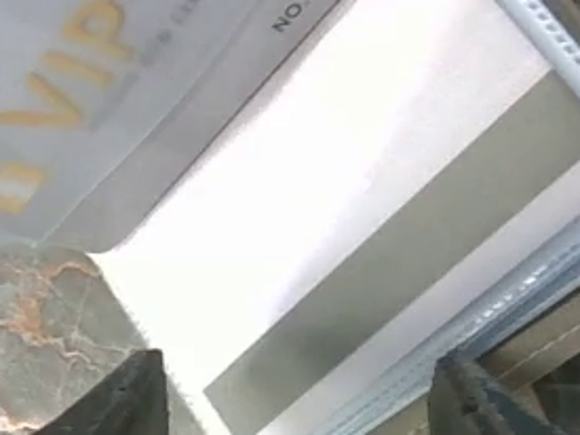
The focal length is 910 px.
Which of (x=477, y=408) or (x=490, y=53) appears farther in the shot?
(x=490, y=53)

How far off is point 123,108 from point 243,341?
4.7 cm

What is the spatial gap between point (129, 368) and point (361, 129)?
0.175 ft

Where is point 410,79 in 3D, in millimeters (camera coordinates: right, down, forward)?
(19, -22, 145)

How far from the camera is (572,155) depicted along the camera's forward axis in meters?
0.13

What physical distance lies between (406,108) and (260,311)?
4.4 centimetres

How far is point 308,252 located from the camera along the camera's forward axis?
0.512 feet

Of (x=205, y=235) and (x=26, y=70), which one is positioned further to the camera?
(x=205, y=235)

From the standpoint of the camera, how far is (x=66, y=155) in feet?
0.49

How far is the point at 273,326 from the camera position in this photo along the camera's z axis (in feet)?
0.53

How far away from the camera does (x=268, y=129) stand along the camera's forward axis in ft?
0.52

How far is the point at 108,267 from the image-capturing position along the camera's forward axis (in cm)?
18.0

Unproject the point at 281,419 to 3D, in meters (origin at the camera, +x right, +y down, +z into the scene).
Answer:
(-0.001, 0.036, 0.162)

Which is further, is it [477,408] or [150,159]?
[150,159]

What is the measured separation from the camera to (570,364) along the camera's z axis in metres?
0.15

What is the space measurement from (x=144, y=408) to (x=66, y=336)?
100mm

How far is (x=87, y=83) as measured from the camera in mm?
140
